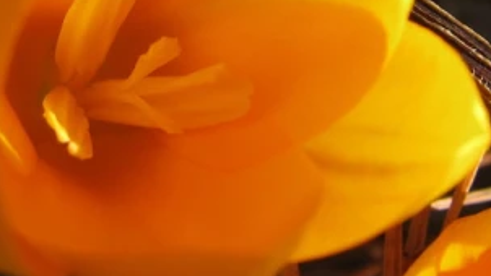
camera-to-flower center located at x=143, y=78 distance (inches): 5.4
